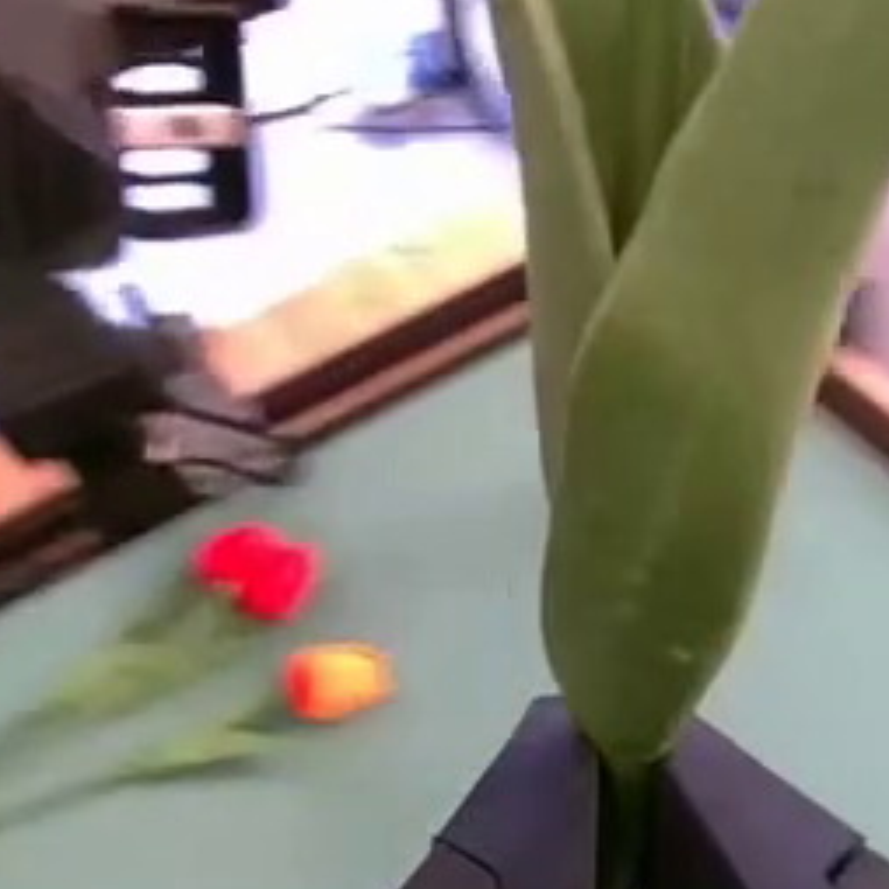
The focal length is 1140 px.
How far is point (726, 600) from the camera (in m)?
0.088
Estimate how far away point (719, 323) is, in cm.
8.0
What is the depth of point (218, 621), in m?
0.621
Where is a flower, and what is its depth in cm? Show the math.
Pixel: (337, 673)
Edge pixels: (285, 682), (393, 682)
Size in the image = 393 - 285 = 108 px
True size ≈ 5.4 cm
Distance = focal length · true size / size in the image = 1140 · 5.4 / 108 = 57.0 cm
